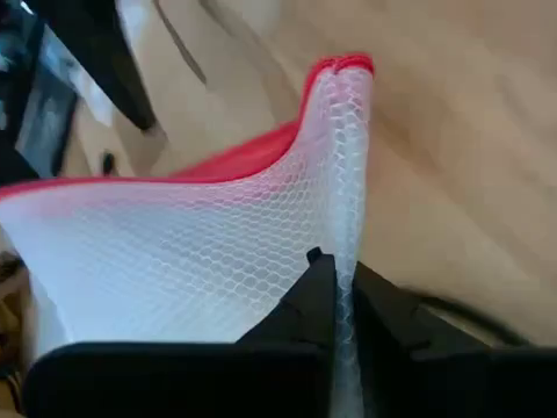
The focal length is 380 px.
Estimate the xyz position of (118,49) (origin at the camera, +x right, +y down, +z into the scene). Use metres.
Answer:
(-0.073, -0.073, 0.176)

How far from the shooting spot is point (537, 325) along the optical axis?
0.301 ft

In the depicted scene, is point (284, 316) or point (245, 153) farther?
point (245, 153)

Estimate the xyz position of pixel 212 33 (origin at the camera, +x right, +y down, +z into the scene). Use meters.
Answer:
(-0.039, -0.106, 0.229)

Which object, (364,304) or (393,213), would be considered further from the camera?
(393,213)

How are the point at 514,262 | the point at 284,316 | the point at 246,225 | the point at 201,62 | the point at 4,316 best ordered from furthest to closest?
the point at 4,316
the point at 201,62
the point at 246,225
the point at 514,262
the point at 284,316

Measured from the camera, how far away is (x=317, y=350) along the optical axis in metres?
0.036

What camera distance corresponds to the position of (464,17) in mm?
119

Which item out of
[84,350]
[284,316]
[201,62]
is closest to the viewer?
[84,350]

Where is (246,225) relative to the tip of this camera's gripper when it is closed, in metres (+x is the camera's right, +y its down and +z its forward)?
(-0.030, -0.013, 0.046)

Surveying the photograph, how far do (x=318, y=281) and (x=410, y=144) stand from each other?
0.067 m

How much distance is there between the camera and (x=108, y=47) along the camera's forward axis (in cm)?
17.0

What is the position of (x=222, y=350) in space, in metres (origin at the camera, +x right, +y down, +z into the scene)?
(-0.005, 0.013, 0.035)

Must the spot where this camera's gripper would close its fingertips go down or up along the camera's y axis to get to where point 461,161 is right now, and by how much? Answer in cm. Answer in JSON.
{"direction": "up", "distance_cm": 3.5}

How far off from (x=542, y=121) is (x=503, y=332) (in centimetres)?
5.9

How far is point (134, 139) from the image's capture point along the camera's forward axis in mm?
284

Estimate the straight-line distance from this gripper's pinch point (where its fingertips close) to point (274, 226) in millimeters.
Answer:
45

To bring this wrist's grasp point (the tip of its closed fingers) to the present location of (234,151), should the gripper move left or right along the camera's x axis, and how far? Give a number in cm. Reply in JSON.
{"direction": "left", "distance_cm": 3.9}

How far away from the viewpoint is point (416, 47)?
0.130m

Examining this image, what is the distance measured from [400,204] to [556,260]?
0.155 ft

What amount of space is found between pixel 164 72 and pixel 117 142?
2.96 inches

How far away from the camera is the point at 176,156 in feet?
0.774

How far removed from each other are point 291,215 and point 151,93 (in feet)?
0.601

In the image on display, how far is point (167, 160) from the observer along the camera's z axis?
0.243 metres

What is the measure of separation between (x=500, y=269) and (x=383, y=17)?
10.2 centimetres

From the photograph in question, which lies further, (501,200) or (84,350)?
(501,200)

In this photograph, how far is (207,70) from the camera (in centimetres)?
22.6
